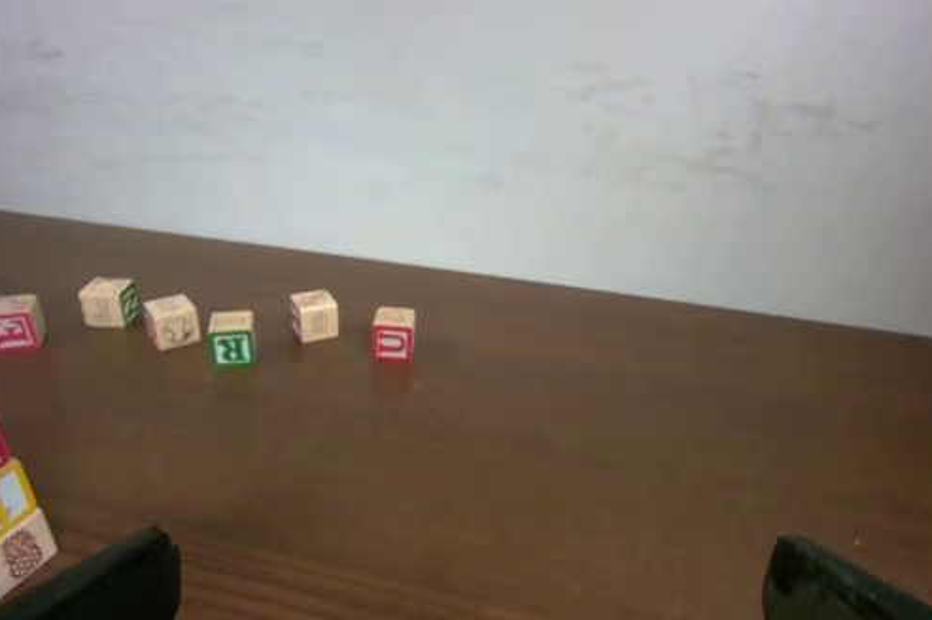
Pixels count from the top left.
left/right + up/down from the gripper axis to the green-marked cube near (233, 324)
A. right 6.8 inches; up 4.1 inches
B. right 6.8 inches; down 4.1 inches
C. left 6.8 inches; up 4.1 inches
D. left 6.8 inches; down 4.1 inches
D.

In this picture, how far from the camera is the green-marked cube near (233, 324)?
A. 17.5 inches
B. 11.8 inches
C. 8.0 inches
A.

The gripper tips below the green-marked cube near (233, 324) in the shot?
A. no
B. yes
B.

